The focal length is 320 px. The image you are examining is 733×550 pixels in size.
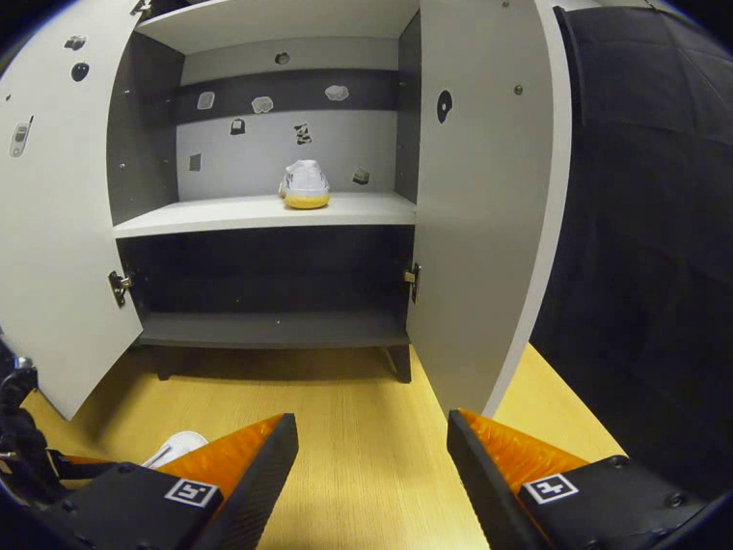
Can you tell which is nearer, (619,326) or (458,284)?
(458,284)

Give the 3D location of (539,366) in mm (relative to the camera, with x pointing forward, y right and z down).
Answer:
(567, 378, 224)

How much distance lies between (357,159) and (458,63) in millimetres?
412

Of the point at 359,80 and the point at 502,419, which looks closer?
the point at 502,419

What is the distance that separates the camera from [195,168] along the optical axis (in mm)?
576

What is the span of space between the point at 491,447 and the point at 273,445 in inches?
3.58

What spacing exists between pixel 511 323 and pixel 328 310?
1.235ft

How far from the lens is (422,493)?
297mm

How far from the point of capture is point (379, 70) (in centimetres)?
51.9

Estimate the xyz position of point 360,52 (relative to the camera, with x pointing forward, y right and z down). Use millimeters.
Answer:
(495, -15, -544)

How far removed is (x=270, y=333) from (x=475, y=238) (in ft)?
1.140

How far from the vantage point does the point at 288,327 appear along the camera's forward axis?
1.547 ft

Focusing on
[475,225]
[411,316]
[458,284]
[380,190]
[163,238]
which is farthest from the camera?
[380,190]

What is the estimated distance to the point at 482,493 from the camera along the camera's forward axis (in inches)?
3.00

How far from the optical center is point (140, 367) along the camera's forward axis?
48.9 cm

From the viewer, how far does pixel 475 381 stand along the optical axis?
23.7 cm

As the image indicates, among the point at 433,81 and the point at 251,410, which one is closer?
the point at 433,81

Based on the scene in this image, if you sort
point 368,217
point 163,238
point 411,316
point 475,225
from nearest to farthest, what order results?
1. point 475,225
2. point 368,217
3. point 411,316
4. point 163,238

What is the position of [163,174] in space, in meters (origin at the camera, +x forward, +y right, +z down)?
(0.508, -0.425, -0.242)

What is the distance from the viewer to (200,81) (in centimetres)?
48.0

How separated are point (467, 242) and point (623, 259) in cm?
74.9

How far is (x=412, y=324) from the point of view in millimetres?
434

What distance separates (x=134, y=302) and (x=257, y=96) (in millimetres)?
521
